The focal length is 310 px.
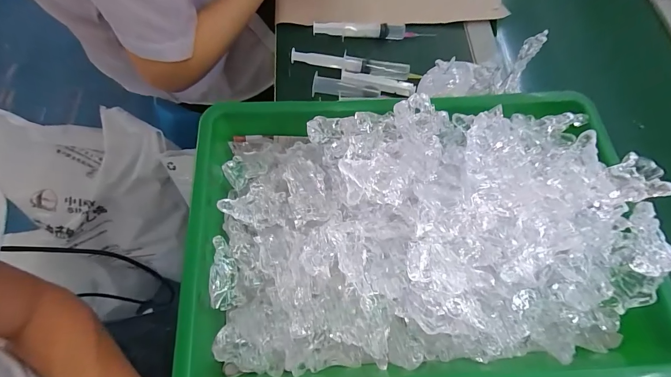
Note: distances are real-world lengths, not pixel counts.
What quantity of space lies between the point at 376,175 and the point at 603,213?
0.187 meters

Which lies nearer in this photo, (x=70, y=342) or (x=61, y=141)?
(x=70, y=342)

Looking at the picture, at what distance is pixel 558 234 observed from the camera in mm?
269

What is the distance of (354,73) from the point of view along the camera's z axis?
1.445ft

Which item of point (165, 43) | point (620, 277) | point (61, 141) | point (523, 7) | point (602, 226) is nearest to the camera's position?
point (602, 226)

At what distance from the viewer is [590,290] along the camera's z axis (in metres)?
0.267

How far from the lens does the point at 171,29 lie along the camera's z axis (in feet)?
1.258

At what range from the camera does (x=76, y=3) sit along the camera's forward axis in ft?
1.335

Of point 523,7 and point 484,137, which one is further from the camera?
point 523,7

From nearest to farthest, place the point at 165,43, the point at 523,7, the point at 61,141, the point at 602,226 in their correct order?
1. the point at 602,226
2. the point at 165,43
3. the point at 61,141
4. the point at 523,7

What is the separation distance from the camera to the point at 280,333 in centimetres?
28.1

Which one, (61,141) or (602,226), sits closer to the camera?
(602,226)

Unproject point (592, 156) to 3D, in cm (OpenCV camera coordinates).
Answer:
(22.4, -2.8, 26.9)

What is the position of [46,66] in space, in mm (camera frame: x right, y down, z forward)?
(-1410, -595, 1503)

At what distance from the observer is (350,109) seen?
1.053 ft

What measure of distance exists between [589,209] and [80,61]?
201.5cm

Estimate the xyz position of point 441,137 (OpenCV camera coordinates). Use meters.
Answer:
(0.102, -0.050, 0.297)

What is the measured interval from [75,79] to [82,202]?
4.078 feet

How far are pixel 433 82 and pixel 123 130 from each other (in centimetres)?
58.3

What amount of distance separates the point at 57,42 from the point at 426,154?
77.31 inches

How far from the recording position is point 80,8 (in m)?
0.415

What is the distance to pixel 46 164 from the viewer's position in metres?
0.683

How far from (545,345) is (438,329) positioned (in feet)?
0.374
